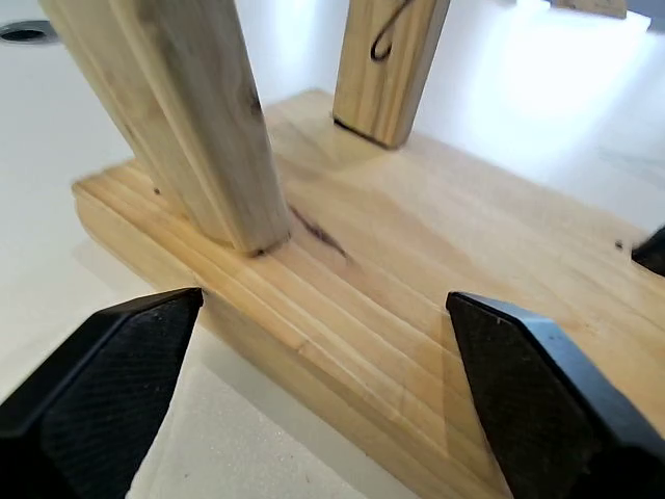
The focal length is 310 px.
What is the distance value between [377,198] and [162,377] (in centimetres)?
10.3

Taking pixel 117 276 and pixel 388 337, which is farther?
pixel 117 276

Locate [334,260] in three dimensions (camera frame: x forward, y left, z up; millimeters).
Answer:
(110, -1, 4)

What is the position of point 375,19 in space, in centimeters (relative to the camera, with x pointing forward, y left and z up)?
(13.7, -1.9, 10.9)

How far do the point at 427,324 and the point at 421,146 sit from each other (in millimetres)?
110

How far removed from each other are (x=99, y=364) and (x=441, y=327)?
8.7cm

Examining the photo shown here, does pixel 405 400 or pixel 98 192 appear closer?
pixel 405 400

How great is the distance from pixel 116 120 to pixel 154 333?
0.193ft

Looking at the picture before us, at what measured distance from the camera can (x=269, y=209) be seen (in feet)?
0.328

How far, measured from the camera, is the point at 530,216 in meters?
0.139

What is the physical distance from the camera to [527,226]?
0.441 feet

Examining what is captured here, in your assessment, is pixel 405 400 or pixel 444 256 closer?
pixel 405 400

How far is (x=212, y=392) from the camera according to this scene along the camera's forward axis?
11.4 centimetres

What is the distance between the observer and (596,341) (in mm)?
101

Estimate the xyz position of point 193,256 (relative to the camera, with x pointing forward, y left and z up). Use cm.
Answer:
(10.4, 4.6, 0.5)

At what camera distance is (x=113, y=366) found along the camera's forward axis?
0.064 m

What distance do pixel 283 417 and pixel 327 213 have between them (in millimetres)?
76

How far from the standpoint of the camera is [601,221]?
0.463 ft

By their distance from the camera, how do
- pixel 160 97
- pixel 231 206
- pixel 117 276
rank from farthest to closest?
pixel 117 276 > pixel 231 206 > pixel 160 97

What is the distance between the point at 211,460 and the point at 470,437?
0.258ft

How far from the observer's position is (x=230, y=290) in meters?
0.098

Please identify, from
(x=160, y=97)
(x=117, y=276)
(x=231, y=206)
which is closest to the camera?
(x=160, y=97)

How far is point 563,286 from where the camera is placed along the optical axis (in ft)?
0.377
